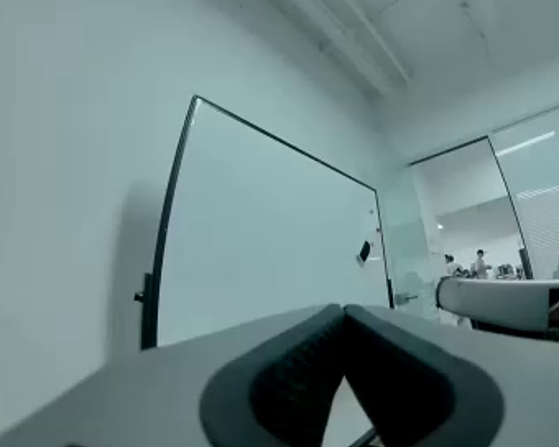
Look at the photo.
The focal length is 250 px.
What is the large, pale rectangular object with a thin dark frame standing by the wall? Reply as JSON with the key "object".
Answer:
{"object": "whiteboard"}
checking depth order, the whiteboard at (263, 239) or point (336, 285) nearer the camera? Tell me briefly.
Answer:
Of the whiteboard at (263, 239) and point (336, 285), the shallower in depth is the whiteboard at (263, 239).
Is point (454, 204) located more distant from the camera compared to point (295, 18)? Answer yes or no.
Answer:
yes
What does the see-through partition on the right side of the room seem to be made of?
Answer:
Clear glass
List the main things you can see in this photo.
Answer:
Whiteboard, dark gripper fingers, table, walls, glass partition, people in the background
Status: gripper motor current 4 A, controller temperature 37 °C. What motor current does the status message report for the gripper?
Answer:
The gripper motor current is reported as 4 A.
